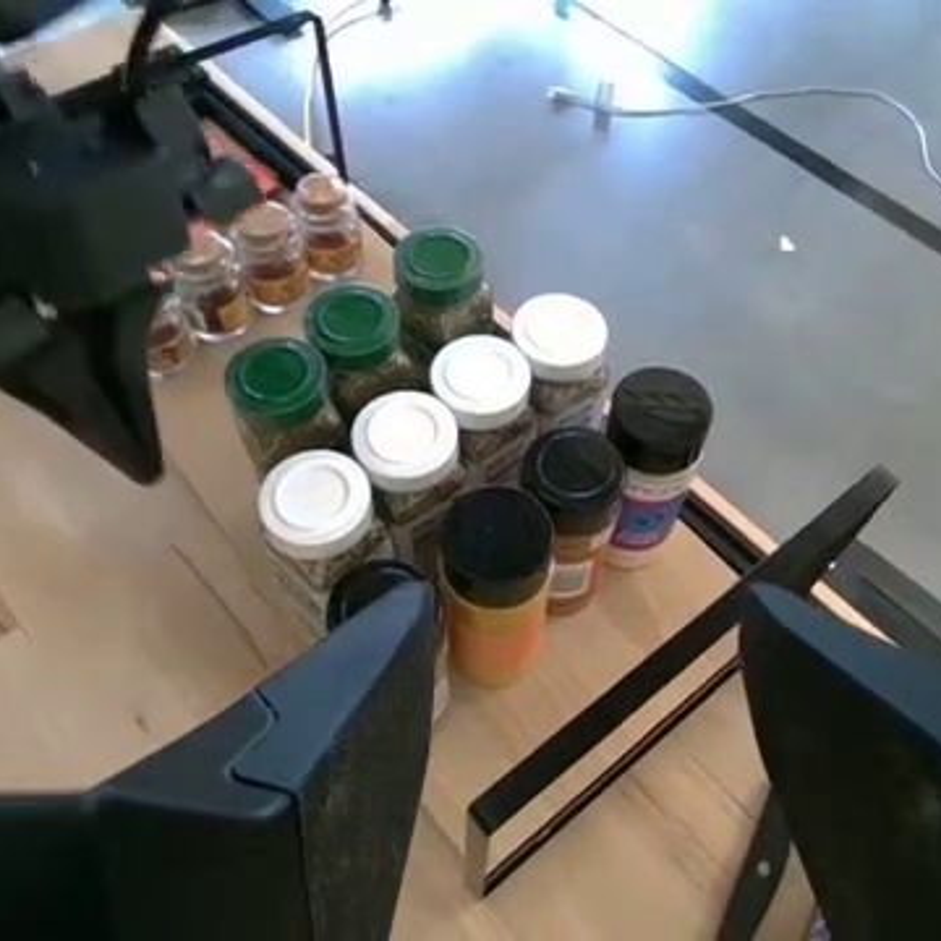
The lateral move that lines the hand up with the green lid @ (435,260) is 0.049 meters left.
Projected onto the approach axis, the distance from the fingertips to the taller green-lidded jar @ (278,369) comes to 0.274 meters.
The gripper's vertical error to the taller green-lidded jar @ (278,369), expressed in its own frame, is 0.034 meters down.
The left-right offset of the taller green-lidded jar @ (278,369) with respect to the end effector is 0.116 meters left.
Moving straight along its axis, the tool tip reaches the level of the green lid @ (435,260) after 0.328 meters.
